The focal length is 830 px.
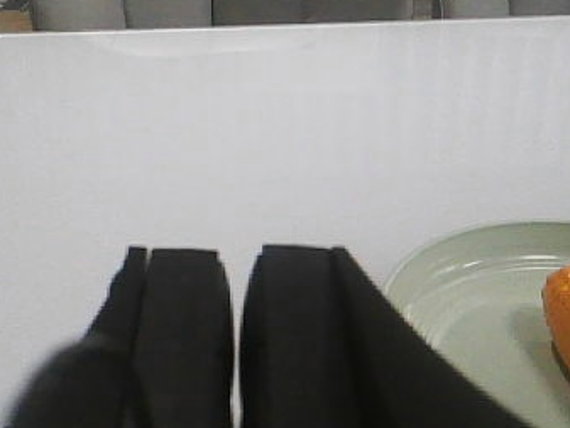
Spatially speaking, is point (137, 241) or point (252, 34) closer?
point (137, 241)

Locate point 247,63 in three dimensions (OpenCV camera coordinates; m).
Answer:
(-0.034, -0.139, 0.757)

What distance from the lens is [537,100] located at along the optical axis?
67.9 centimetres

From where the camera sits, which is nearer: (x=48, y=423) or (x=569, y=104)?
(x=48, y=423)

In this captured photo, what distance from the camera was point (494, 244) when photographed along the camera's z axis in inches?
17.51

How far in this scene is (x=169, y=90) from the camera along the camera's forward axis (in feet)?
2.292

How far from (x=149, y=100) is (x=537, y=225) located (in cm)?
35.0

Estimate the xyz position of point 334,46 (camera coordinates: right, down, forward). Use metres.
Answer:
(0.048, -0.163, 0.799)

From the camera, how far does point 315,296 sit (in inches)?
4.09

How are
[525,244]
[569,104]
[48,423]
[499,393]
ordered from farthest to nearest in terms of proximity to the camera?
[569,104] > [525,244] > [499,393] > [48,423]

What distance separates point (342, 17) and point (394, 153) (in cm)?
51.2

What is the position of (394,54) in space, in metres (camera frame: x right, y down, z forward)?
(0.104, -0.150, 0.779)

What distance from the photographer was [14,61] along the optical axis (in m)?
0.747

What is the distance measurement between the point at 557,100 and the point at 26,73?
45.5 cm

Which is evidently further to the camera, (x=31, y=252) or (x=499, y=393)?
(x=31, y=252)

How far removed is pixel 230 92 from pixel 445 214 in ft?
0.813

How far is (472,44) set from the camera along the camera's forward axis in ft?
2.632

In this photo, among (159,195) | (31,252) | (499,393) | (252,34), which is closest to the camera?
(499,393)

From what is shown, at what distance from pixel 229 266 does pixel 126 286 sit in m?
0.368

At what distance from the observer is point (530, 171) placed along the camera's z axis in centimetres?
57.1

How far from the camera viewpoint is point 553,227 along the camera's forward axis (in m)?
0.450

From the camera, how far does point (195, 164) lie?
57.8cm

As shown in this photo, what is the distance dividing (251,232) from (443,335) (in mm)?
146
